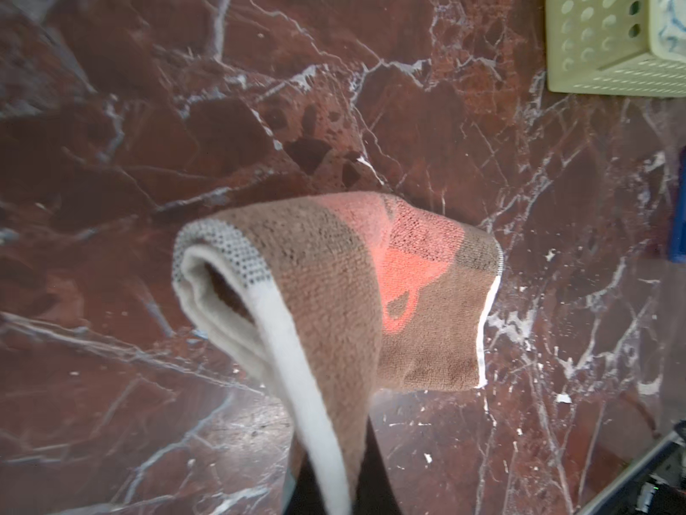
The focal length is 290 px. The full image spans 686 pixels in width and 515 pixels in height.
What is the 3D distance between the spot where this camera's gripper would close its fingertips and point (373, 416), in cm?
15.7

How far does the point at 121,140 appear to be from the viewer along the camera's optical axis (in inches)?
6.31

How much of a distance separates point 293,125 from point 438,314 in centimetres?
16.8

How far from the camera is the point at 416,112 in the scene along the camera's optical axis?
0.228m

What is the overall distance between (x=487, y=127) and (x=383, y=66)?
0.363ft

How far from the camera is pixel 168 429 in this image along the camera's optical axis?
179mm

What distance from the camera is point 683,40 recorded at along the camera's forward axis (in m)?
0.226

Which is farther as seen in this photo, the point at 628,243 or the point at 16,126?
the point at 628,243

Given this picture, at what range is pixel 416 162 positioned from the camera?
0.232 metres

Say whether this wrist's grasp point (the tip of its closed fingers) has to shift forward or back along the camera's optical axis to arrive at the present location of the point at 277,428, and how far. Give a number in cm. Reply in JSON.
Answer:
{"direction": "forward", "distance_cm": 11.0}

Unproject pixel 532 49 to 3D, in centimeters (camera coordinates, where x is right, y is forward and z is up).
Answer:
(18.1, 27.1, 18.4)

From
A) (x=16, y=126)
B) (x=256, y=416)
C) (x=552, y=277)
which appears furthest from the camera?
(x=552, y=277)

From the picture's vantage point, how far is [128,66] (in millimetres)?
159

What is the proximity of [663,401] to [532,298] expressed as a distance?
339 millimetres

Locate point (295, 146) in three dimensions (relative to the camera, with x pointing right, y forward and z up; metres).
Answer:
(-0.032, 0.195, 0.070)

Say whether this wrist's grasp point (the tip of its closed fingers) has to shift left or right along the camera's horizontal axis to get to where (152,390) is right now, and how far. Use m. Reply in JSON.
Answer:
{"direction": "left", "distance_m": 0.114}

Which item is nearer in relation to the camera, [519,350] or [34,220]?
[34,220]

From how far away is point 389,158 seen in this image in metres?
0.222

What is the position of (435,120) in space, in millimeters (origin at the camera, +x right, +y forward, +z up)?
(76, 236, 105)

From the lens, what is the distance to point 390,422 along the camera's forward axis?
0.240 meters

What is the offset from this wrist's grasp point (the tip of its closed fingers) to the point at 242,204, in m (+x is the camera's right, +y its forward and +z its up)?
(-0.065, 0.091, 0.082)

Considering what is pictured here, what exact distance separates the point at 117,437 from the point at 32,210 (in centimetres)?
12.5

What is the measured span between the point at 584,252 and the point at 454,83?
237 mm

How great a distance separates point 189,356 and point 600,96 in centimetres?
46.0

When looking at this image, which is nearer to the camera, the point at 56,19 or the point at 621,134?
the point at 56,19

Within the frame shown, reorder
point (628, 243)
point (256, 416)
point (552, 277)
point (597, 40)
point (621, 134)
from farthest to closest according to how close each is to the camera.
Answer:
1. point (628, 243)
2. point (621, 134)
3. point (552, 277)
4. point (597, 40)
5. point (256, 416)

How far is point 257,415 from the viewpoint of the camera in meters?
0.199
